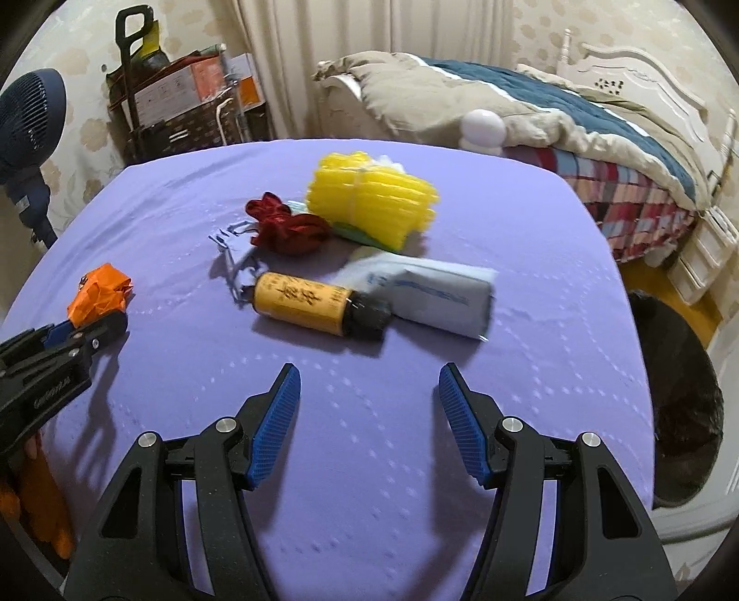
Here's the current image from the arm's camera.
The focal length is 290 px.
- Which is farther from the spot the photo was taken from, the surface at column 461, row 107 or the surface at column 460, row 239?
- the surface at column 461, row 107
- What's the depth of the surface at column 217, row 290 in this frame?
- 166 mm
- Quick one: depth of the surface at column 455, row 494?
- 90 mm
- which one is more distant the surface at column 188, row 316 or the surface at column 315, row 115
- the surface at column 315, row 115
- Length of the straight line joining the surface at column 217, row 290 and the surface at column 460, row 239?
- 166 mm
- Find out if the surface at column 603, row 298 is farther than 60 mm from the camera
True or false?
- true
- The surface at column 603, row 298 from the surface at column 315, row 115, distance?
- 1955 mm
